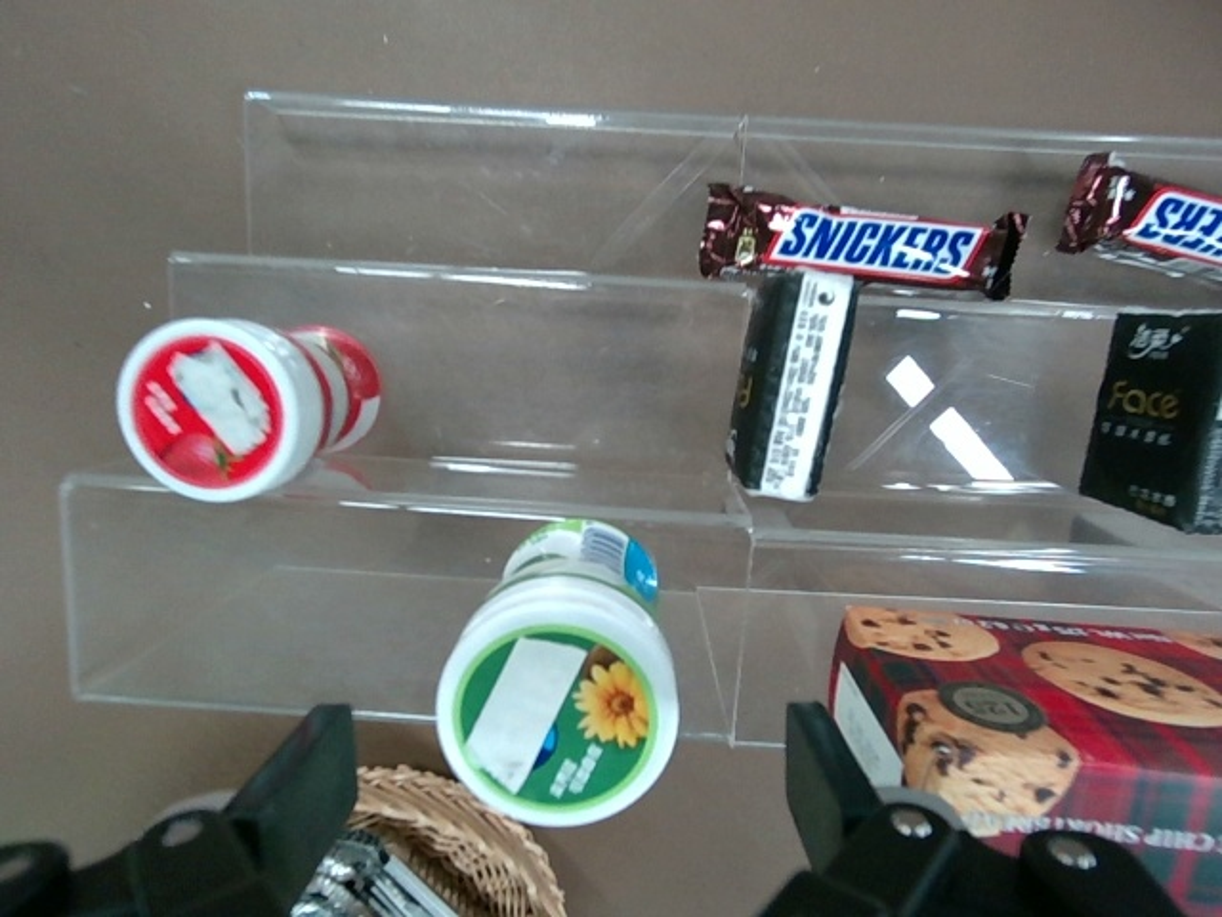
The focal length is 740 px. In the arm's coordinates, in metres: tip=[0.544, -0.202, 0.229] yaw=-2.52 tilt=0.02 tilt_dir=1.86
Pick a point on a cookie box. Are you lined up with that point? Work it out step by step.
Cookie box: pixel (1062, 726)
Going straight down, the gripper lands at: (576, 696)
Offset right in the image: about 0.115 m
Offset up in the image: about -0.016 m
Image right, in the arm's axes = (cos(yaw), sin(yaw)) = (cos(-2.52), sin(-2.52)) = (-0.813, -0.582)
Image up, in the arm's axes = (-sin(yaw), cos(yaw)) = (0.582, -0.813)
Move = offset right * image right + offset up * image up = 0.115 * (-0.813, -0.582) + (-0.016) * (0.582, -0.813) = (-0.103, -0.054) m
Goal = tip + move = (0.544, -0.202) + (-0.103, -0.054) = (0.441, -0.256) m
Distance to move = sqrt((-0.103)^2 + (-0.054)^2) = 0.116 m
Lined up (within 0.02 m)? 0.116 >= 0.02, so no
